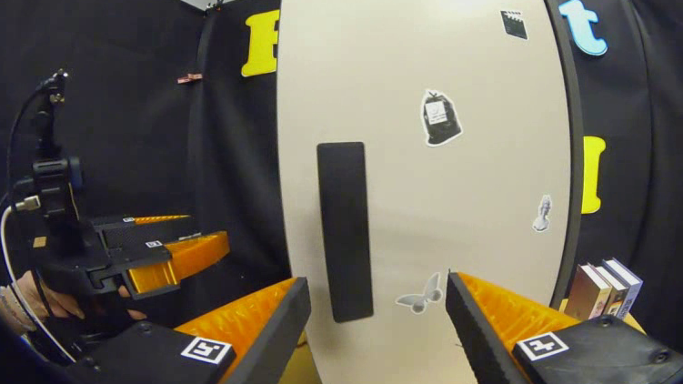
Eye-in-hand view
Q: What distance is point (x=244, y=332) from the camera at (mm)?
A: 100 millimeters
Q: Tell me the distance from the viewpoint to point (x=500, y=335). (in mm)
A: 84 millimeters
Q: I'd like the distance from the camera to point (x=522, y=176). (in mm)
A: 246 millimeters
